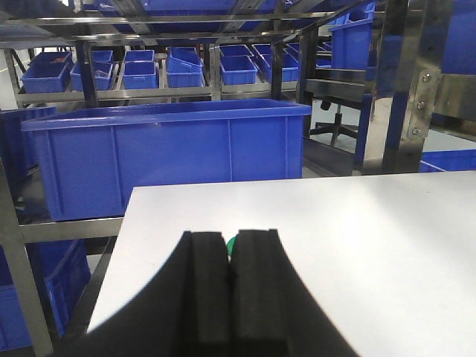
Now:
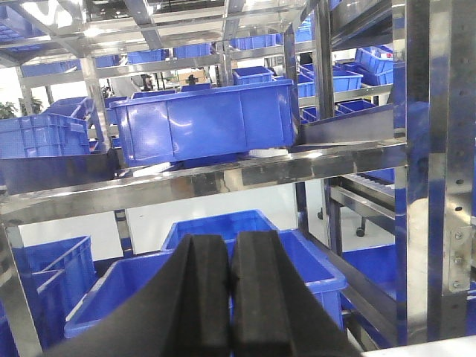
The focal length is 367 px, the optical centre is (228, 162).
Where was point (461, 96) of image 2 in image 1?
out of view
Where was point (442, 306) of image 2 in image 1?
[399, 152]
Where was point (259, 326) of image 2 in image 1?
on the gripper
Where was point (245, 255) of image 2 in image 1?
on the gripper
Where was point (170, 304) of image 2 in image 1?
on the gripper
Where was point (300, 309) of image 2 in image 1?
on the gripper
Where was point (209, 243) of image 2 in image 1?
on the gripper
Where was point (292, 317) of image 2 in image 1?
on the gripper
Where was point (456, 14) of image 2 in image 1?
out of view
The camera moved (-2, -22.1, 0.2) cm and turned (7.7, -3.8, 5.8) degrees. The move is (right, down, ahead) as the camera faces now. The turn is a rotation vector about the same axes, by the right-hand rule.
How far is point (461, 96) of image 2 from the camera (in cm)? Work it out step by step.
Match in image 1: out of view, so can't triangulate
Depth by eye ≈ 57.4 cm
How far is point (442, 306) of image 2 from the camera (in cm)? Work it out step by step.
Match in image 1: (399, 152)
Lens distortion: small
Without the rotation = (399, 152) rotated by (-7.7, 3.8, -5.8) degrees = (431, 183)
Disparity in y = 183 - 306 = -123 px
Pixels from centre = 183 - 162 = 21 px
Depth = (focal length × move down - pixels from centre × move ahead) / disparity = (367 × (-22.1) - 21 × 0.2) / (-123) = (-8110.7 - 4.2) / (-123) = -8114.9 / (-123) = 66.0 cm
